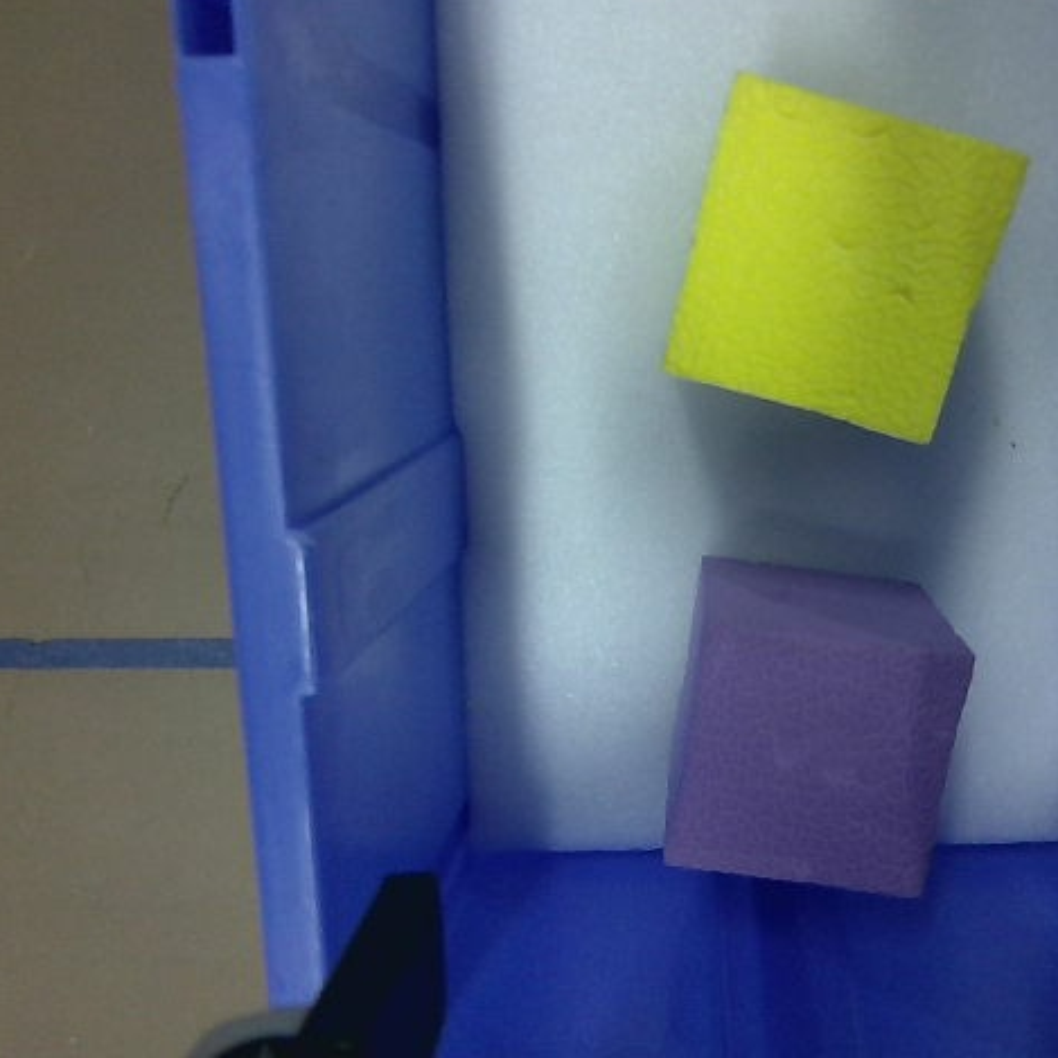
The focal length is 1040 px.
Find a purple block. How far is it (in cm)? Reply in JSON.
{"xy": [829, 680], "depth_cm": 22.8}
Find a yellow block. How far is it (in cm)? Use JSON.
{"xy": [853, 222], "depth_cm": 20.5}
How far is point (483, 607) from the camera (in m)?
0.29
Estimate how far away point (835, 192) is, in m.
0.20
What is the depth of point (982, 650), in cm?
28.7
